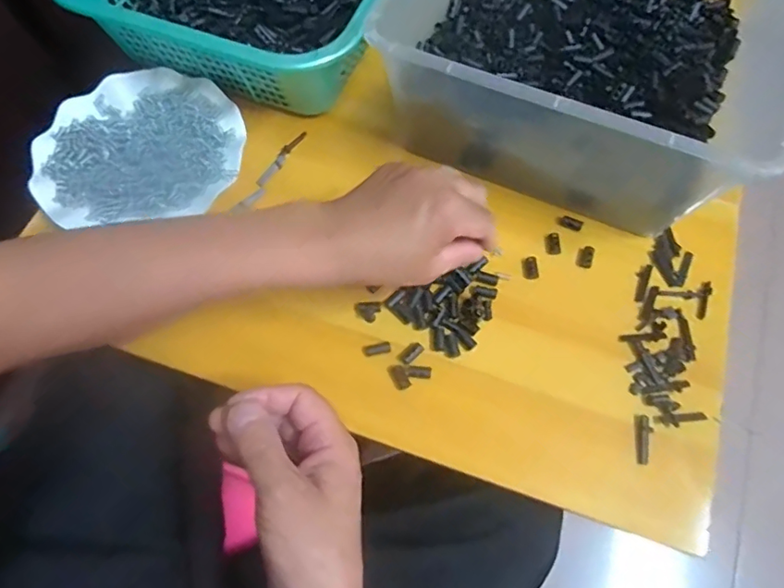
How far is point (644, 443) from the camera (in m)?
0.394
